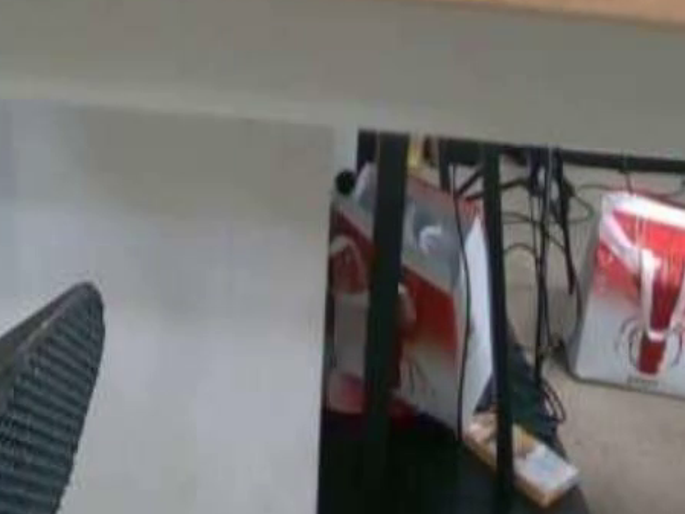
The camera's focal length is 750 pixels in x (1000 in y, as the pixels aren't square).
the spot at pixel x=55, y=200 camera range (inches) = 33.8
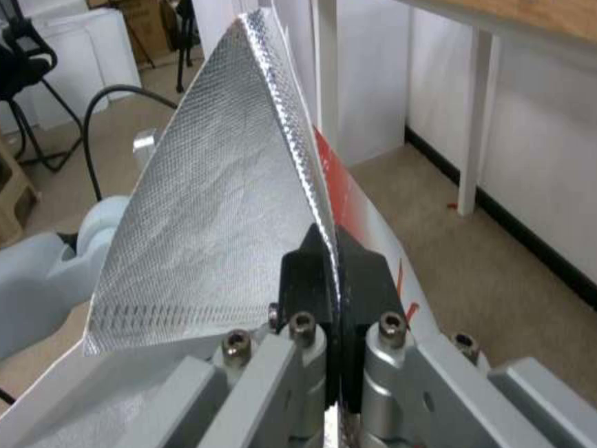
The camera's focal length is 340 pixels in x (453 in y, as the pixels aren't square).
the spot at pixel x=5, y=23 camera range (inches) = 66.6
